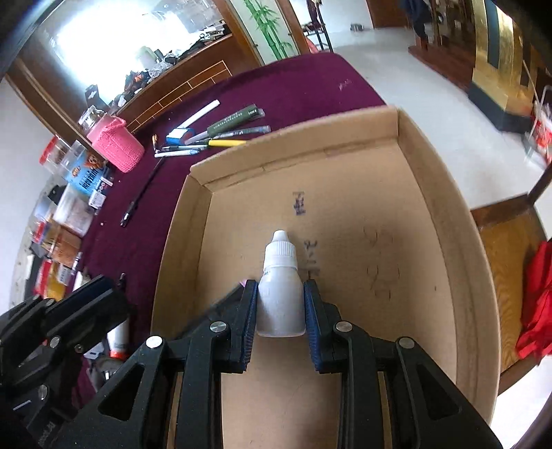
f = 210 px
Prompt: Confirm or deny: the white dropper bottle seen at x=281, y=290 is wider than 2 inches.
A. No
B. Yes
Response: A. No

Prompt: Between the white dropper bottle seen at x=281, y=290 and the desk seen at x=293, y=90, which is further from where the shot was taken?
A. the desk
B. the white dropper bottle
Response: A. the desk

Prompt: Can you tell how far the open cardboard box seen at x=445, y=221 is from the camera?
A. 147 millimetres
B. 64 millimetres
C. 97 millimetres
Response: C. 97 millimetres

